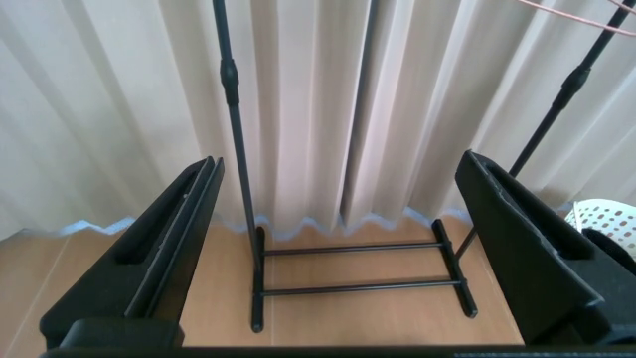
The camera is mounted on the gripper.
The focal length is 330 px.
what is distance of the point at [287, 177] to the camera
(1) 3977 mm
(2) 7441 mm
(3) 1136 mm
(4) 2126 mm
(3)
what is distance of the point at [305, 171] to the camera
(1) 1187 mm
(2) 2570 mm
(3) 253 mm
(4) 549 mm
(1)
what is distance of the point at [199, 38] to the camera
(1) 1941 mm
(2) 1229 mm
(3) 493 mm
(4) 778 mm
(4)
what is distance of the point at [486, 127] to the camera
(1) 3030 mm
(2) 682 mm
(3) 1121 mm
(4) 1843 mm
(3)
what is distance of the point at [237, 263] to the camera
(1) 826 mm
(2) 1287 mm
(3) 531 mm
(2)
